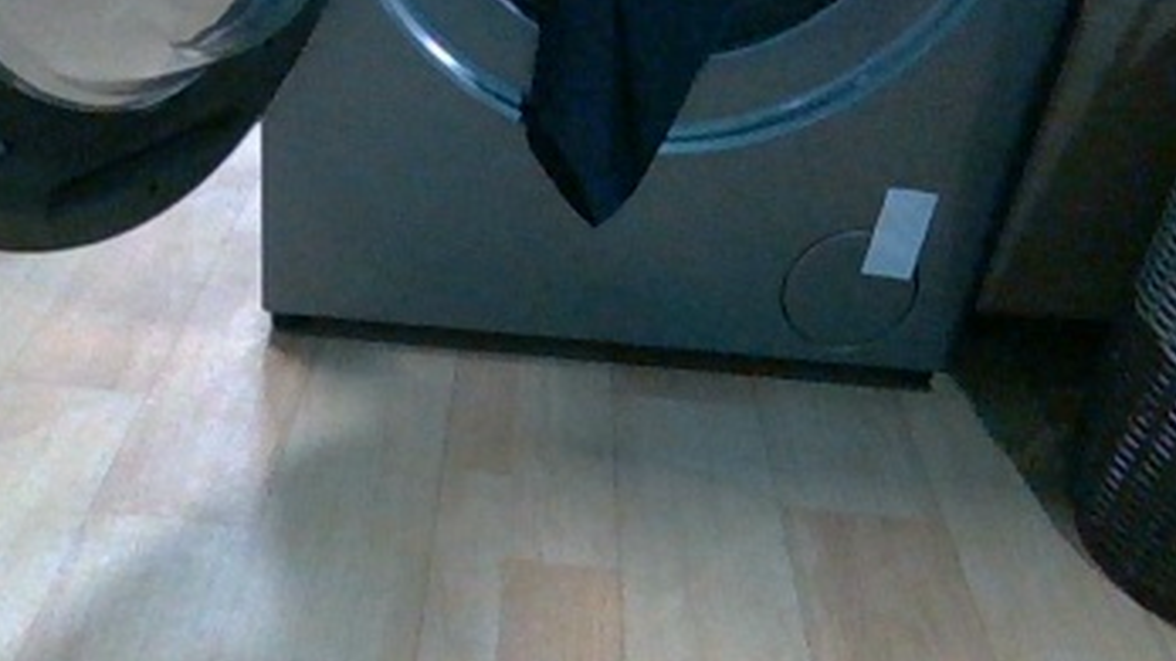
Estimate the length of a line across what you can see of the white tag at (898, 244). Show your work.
Physical size ≈ 7.2 cm
Opposite edges: (888, 275), (916, 191)
Apparent size = √((916 - 888)² + (275 - 191)²) = 89 px
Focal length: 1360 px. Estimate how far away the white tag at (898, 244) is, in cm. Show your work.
Depth = focal length · physical size / apparent size = 1360 · 7.2 / 89 = 110.0 cm
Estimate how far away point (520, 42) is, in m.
1.032
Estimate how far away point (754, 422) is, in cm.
115.1
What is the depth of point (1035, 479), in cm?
110.9
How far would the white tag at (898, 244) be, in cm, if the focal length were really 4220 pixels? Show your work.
Depth = focal length · physical size / apparent size = 4220 · 7.2 / 89 = 341.4 cm
